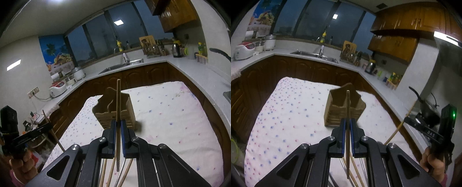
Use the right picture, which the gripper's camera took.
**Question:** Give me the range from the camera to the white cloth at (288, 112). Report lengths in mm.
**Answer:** Roughly 336 millimeters.

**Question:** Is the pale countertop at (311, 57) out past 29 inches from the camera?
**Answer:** yes

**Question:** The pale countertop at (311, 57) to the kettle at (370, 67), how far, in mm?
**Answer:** Close to 978 millimeters.

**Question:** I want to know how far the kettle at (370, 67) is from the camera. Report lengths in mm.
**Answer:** Approximately 1461 millimeters.

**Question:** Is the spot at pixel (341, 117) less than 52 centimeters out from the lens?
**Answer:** yes

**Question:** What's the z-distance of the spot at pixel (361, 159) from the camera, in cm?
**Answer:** It's roughly 28.1 centimeters from the lens.

